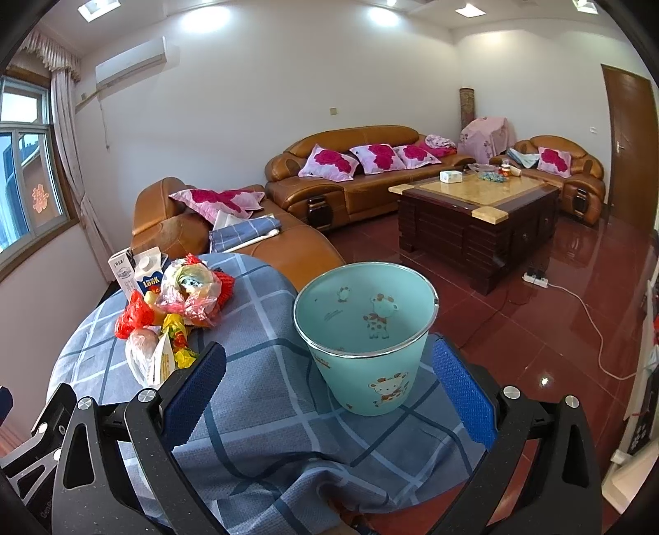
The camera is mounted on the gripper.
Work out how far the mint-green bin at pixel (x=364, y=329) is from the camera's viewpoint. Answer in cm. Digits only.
52.3
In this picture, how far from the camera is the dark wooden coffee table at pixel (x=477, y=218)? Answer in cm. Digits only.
102.8
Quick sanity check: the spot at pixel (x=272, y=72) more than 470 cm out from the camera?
no
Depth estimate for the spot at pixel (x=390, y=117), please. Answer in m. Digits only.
2.877
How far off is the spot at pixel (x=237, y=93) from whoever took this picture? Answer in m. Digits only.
2.075
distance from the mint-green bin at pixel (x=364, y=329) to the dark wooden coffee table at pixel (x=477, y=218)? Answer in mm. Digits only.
888
